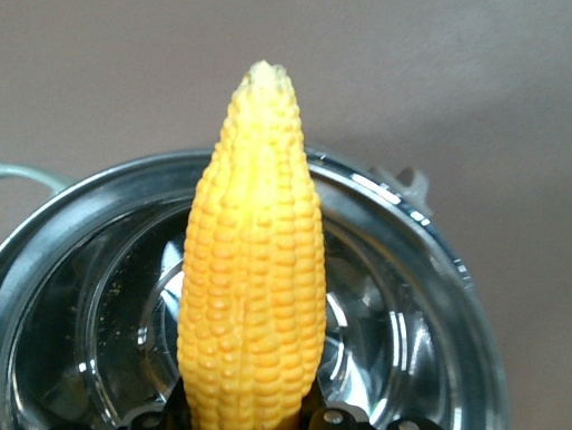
The real-world distance between point (311,8) and the corn at pixel (254,279) is approximately 0.220 meters.
The direct distance between point (475,240) and point (285,193) works out to 0.216 meters.
From the camera, point (516,254) is more distant than the corn at pixel (254,279) by 0.176 meters.
